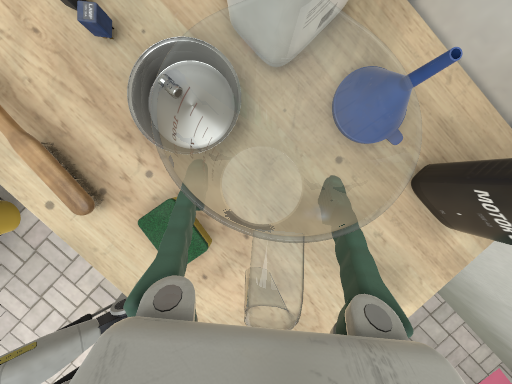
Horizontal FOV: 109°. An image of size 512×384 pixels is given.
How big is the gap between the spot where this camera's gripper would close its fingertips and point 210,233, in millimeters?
167

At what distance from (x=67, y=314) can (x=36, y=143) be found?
1663mm

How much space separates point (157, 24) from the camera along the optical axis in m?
0.27

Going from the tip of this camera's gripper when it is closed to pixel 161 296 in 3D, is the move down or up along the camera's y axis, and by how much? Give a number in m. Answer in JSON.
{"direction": "down", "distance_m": 0.045}

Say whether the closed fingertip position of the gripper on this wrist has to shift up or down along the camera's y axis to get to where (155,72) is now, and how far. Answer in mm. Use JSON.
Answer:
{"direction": "up", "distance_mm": 162}

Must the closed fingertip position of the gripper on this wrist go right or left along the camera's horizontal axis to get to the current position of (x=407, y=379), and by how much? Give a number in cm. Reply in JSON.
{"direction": "right", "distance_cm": 2.9}

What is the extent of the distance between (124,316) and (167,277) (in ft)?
2.90

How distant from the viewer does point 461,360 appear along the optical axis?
1.33 meters

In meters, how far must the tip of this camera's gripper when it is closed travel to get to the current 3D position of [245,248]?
0.17

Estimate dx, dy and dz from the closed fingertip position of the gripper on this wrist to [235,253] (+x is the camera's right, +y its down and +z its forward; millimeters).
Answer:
(-43, 111, 127)

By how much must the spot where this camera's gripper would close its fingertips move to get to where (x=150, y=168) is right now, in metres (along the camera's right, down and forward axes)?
(-0.176, -0.028, 0.112)

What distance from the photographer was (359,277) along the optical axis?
0.09m

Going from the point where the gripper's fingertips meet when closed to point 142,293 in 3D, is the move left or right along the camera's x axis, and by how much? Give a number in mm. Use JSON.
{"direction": "left", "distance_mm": 51}

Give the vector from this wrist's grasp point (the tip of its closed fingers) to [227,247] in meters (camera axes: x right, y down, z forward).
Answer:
(-0.056, 0.101, 0.126)

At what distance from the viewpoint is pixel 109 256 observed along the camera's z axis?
0.30 m

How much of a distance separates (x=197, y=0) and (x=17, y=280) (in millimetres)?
1980

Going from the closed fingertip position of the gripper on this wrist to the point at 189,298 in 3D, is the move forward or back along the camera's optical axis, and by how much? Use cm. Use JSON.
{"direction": "back", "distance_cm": 11.2}

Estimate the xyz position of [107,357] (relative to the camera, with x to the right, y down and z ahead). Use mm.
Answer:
(-34, 38, 42)

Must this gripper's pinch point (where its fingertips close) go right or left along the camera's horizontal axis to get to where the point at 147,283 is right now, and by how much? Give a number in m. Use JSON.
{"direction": "left", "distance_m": 0.051}

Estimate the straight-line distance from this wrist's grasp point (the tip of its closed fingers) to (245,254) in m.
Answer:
0.17
